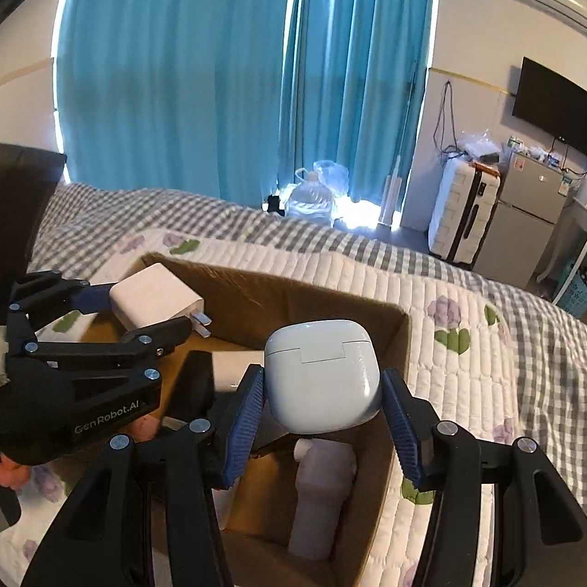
### If the small fridge at <526, 220> were slid sideways to the nearer side edge of the photo, which edge would it reach, left or right?
Right

### On a centred gripper, which side is a bumper pad against the white suitcase at <462, 211> least needed, right or left?
Left

